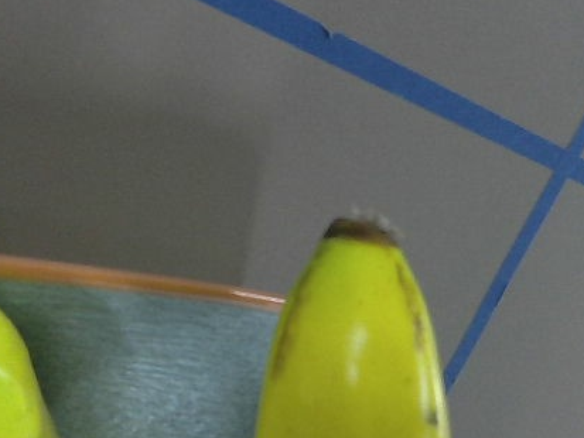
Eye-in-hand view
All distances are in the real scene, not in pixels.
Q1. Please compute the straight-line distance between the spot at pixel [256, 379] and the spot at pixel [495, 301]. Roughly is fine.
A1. 0.15 m

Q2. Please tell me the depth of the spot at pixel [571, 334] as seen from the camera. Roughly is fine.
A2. 0.34 m

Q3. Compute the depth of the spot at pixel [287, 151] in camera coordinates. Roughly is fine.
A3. 0.22 m

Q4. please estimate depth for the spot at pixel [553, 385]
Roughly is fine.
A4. 0.35 m

